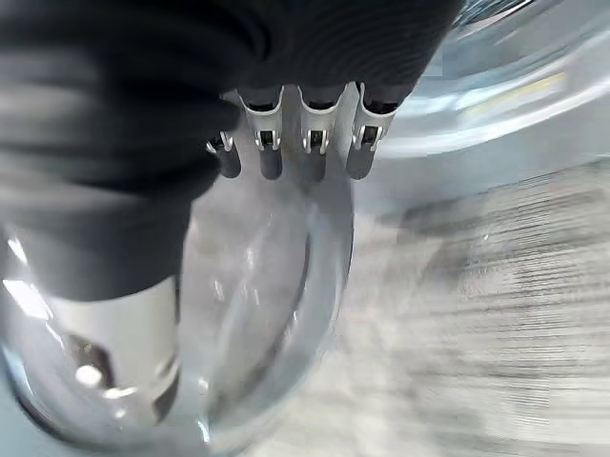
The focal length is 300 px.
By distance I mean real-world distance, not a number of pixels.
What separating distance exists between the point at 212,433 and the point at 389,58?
20.8cm

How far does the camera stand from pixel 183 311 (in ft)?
0.637

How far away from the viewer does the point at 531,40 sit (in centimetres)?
29.4

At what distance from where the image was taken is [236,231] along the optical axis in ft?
0.635

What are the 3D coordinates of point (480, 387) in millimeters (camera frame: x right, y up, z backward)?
(309, -236, -484)

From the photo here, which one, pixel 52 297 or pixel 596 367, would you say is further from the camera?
pixel 596 367

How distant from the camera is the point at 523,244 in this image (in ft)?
1.629

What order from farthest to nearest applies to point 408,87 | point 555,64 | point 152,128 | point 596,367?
point 596,367 > point 555,64 > point 408,87 > point 152,128

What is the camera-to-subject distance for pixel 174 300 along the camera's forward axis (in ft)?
0.272

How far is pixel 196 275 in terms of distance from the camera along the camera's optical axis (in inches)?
7.76

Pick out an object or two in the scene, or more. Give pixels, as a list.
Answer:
- glass door [268, 304]

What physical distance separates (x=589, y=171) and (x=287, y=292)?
0.459 m

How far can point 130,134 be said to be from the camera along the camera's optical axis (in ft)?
0.163

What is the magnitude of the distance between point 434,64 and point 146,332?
374 millimetres

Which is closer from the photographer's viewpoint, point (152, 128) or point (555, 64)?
point (152, 128)

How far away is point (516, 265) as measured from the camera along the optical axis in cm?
49.6

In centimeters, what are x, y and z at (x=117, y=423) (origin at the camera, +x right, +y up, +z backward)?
(-9.1, -9.6, -15.8)

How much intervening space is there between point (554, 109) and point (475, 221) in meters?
0.253
